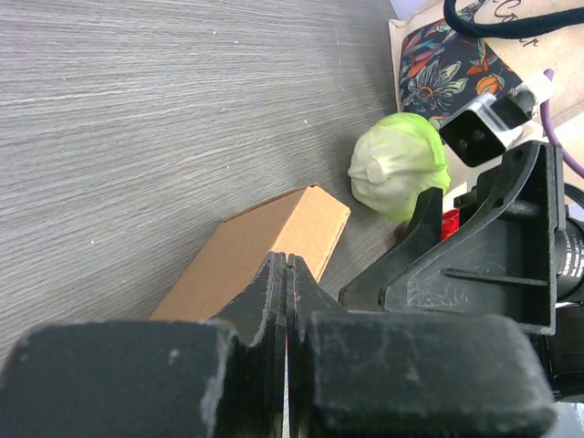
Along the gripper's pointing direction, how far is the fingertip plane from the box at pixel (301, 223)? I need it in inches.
1.1 in

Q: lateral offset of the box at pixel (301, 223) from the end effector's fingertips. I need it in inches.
0.3 in right

